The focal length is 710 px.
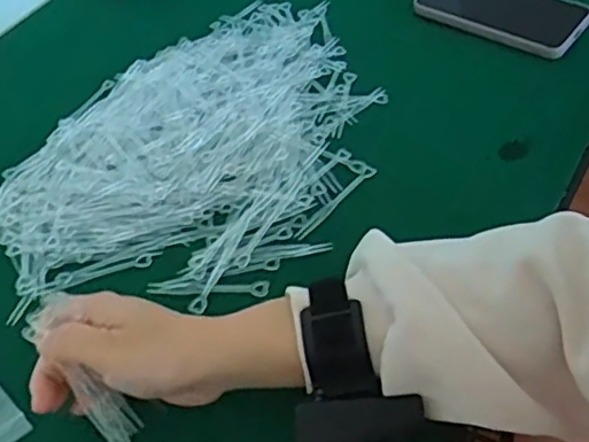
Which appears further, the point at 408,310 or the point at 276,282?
the point at 276,282

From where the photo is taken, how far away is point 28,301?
531 millimetres

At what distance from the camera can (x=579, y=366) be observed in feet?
1.223

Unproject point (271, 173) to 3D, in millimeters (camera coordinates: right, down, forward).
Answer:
(-17, -37, 557)

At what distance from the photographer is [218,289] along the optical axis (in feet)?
1.659

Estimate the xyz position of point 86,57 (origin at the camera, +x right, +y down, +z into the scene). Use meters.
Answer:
(-0.250, -0.198, 0.883)

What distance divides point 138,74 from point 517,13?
358 millimetres

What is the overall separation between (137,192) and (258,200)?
9.7 cm

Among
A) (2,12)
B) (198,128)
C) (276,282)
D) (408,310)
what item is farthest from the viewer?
(2,12)

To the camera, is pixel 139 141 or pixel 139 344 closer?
pixel 139 344

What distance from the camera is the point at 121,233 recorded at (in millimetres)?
554

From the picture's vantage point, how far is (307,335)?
1.307 feet

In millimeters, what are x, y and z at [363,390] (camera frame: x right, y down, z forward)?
(39, 94, 397)

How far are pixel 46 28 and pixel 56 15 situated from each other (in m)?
0.020

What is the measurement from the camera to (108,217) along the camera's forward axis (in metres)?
0.562

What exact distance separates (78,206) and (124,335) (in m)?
0.197

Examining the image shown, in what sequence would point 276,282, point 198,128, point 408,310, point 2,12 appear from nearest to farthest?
point 408,310, point 276,282, point 198,128, point 2,12

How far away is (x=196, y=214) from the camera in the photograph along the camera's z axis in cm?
55.0

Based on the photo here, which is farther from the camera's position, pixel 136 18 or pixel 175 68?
pixel 136 18

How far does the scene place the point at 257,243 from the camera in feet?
1.713

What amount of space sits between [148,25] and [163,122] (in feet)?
1.073

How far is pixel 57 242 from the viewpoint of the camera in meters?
0.557

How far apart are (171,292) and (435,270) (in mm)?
204
